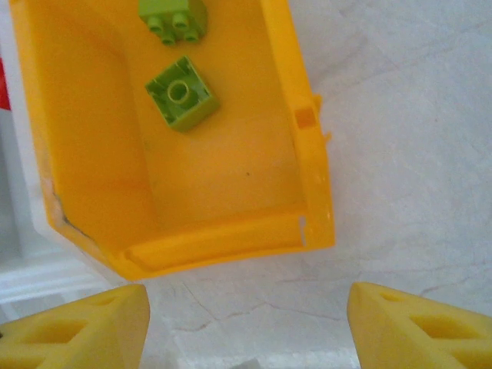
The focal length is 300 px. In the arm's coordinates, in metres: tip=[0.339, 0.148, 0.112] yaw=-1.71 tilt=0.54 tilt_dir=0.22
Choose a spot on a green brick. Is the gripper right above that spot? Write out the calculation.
Green brick: pixel (185, 100)
Going straight down, the gripper lands at: (273, 258)
Gap right in the image: about -0.051 m
Gap up in the image: about 0.090 m
Image right, in the arm's axes = (cos(yaw), sin(yaw)) = (cos(-1.71), sin(-1.71)) = (-0.139, -0.990)
Image up, in the arm's axes = (-sin(yaw), cos(yaw)) = (0.990, -0.139)
Move = gap right * image right + gap up * image up = -0.051 * (-0.139, -0.990) + 0.090 * (0.990, -0.139) = (0.096, 0.038) m
Goal = tip + move = (0.339, 0.148) + (0.096, 0.038) = (0.435, 0.186) m
Distance to move = sqrt(0.096^2 + 0.038^2) = 0.103 m
Lined up (within 0.02 m)? 0.103 >= 0.02, so no
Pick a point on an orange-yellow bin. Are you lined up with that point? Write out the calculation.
Orange-yellow bin: pixel (156, 200)
Going straight down, the gripper lands at: (273, 258)
Gap right in the image: about -0.081 m
Gap up in the image: about 0.032 m
Image right, in the arm's axes = (cos(yaw), sin(yaw)) = (cos(-1.71), sin(-1.71)) = (-0.139, -0.990)
Image up, in the arm's axes = (-sin(yaw), cos(yaw)) = (0.990, -0.139)
Move = gap right * image right + gap up * image up = -0.081 * (-0.139, -0.990) + 0.032 * (0.990, -0.139) = (0.043, 0.076) m
Goal = tip + move = (0.339, 0.148) + (0.043, 0.076) = (0.382, 0.224) m
Distance to move = sqrt(0.043^2 + 0.076^2) = 0.087 m
Lined up (within 0.02 m)? 0.087 >= 0.02, so no
